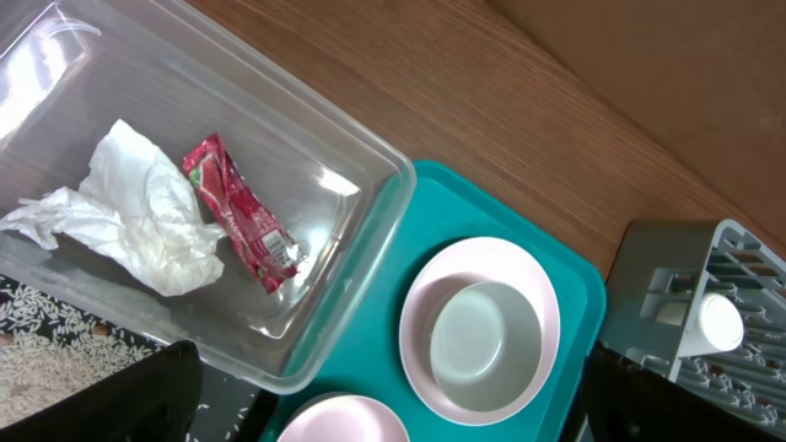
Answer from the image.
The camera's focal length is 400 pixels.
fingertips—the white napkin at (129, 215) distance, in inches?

10.7 in.

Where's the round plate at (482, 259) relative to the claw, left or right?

Right.

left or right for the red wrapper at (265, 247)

Left.

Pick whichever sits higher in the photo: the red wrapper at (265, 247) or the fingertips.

The red wrapper at (265, 247).

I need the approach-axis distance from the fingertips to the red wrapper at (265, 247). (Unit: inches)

8.2 in.

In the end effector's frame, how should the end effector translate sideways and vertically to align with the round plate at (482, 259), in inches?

Right: 3.6 in, down: 5.7 in.

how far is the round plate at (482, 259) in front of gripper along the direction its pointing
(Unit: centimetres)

28.6 cm.

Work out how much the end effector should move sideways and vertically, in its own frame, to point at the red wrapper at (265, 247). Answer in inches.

Left: 4.1 in, down: 3.4 in.

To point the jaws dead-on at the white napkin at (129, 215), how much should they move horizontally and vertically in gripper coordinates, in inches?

Left: 7.5 in, down: 1.9 in.

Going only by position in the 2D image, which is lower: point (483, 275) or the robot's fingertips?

The robot's fingertips.

